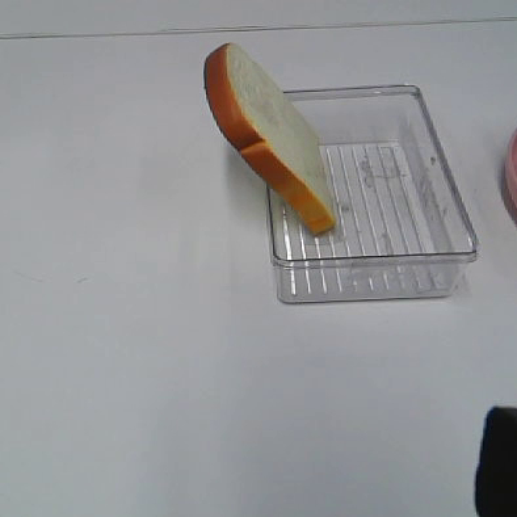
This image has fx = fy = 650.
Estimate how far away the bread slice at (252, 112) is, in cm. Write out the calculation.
Actual size ≈ 14.3 cm
Edges: (207, 57), (334, 212)
Apparent size = √((334 - 207)² + (212 - 57)²) = 200 px
Depth = focal length × actual size / apparent size = 650 × 14.3 / 200 = 46.5 cm
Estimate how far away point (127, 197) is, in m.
0.53
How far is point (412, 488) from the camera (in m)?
0.36
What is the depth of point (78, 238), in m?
0.50
